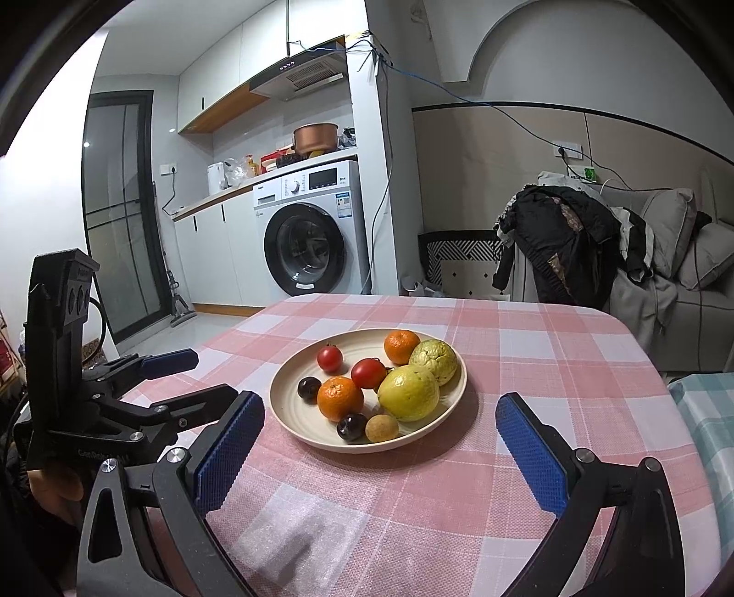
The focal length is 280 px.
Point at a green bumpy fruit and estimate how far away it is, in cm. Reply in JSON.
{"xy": [434, 361], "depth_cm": 25.2}
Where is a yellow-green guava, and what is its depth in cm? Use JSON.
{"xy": [408, 393], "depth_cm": 21.2}
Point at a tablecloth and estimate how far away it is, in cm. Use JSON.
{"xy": [551, 358], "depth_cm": 29.2}
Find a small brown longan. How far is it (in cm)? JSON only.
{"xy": [381, 427], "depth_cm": 20.3}
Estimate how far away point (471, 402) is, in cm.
25.1
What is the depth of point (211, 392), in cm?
13.1
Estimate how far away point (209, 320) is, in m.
1.878
